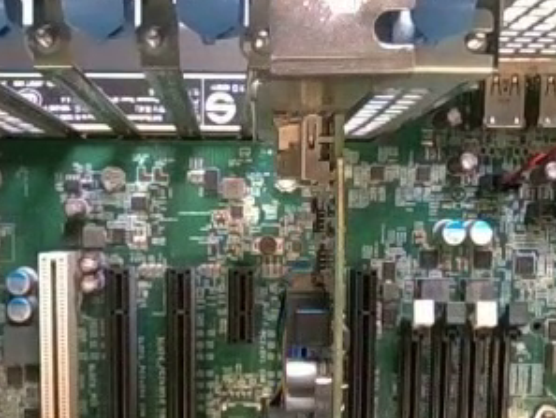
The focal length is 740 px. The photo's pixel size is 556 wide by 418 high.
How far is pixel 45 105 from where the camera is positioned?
18.7 centimetres

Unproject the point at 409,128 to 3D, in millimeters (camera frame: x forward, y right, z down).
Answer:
(258, 44, -27)

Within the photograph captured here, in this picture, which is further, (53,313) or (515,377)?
(515,377)

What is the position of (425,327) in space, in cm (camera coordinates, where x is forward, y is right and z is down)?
(24.1, 4.8, 3.9)

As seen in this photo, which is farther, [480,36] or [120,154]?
[120,154]

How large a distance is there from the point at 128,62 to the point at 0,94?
0.137 feet

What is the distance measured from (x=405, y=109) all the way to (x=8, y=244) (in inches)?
5.56

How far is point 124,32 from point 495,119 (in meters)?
0.142

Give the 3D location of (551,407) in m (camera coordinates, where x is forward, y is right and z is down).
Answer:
(0.256, 0.096, 0.070)

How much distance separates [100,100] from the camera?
7.20 inches

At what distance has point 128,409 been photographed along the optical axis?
24.2 cm

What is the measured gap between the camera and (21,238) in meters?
0.247

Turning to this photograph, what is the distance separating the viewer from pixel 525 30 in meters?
0.185

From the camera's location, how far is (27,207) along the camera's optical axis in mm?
248

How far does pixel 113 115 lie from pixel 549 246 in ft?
0.504

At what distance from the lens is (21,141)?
0.817ft

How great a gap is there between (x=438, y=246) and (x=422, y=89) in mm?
106

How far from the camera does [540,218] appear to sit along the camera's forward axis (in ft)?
0.838

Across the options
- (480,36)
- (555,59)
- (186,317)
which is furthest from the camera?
(186,317)

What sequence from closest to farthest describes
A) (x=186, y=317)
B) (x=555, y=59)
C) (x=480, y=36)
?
(x=480, y=36)
(x=555, y=59)
(x=186, y=317)

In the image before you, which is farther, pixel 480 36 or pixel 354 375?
pixel 354 375

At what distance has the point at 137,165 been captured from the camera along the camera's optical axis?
0.252 meters
